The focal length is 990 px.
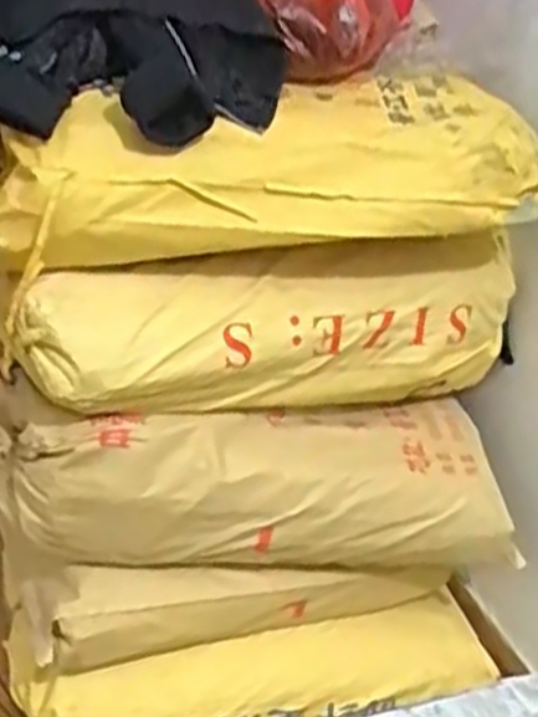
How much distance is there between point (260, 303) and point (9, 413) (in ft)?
1.039

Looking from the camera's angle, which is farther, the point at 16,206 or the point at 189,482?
the point at 189,482

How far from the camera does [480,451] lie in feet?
4.246

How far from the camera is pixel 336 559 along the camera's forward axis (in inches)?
47.52

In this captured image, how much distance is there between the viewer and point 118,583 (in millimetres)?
1146

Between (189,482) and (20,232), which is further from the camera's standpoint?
(189,482)

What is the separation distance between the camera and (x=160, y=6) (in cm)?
107.5

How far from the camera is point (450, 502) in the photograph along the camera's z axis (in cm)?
122.3

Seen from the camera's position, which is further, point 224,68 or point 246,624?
point 246,624

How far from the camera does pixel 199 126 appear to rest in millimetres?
976

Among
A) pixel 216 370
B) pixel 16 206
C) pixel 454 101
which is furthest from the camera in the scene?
pixel 454 101

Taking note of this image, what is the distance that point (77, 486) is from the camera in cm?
106.0

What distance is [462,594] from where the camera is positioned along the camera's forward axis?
161.5cm

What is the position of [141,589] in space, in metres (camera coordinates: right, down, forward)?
(-0.153, 0.276, 1.164)

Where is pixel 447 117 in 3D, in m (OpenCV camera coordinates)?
(0.199, -0.266, 1.150)

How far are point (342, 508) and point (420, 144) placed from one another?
41.9cm

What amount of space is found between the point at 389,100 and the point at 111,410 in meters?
0.475

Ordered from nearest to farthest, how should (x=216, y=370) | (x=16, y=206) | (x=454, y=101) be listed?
(x=16, y=206), (x=216, y=370), (x=454, y=101)

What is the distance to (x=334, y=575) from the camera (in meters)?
1.243

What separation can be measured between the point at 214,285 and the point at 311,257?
12.2 centimetres

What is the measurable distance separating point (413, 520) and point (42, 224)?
1.843 ft

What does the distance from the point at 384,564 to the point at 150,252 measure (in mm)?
493

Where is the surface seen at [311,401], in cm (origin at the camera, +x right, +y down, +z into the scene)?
(5.0, 5.2, 117.7)
